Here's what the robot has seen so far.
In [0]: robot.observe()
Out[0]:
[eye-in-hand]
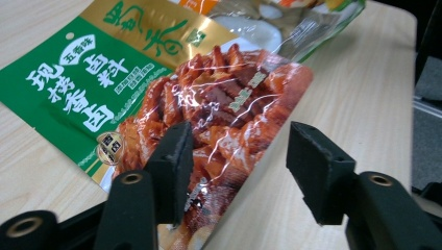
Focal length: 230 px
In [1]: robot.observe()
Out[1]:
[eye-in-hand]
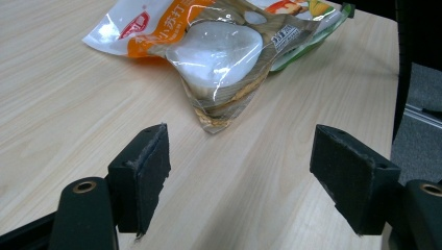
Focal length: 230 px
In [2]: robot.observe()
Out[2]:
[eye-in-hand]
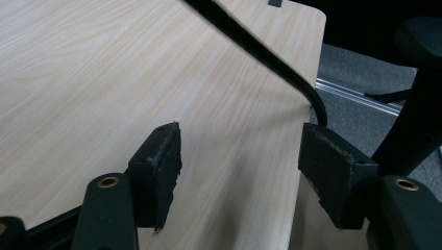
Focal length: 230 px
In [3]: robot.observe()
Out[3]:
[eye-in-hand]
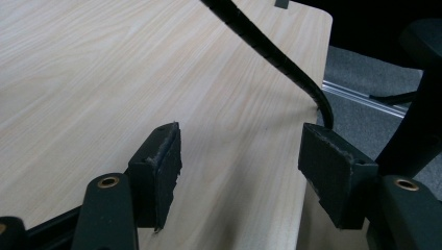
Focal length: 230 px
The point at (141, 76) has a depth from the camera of 22.1 centimetres.
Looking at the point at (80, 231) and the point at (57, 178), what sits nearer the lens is the point at (80, 231).
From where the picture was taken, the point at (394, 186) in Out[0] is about 6.5 centimetres away.
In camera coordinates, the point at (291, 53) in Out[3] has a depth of 27.7 centimetres.
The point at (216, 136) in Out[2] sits 18.5 centimetres from the camera.
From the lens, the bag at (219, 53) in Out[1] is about 20.3 centimetres away.
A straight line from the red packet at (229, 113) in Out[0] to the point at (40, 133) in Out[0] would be 15.1 centimetres long.
